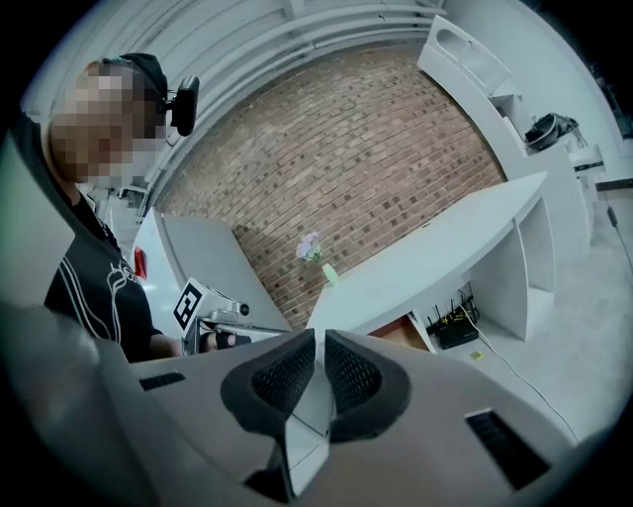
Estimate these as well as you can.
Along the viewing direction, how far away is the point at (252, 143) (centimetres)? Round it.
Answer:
About 101 centimetres from the camera.
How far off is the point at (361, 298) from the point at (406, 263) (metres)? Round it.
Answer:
Approximately 0.23 metres.
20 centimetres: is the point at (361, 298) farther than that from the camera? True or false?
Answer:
True.
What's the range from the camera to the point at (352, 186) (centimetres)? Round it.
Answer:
94 centimetres, roughly.
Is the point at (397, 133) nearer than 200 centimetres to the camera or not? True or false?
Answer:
True.
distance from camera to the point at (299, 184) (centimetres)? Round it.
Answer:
Depth: 99 centimetres.
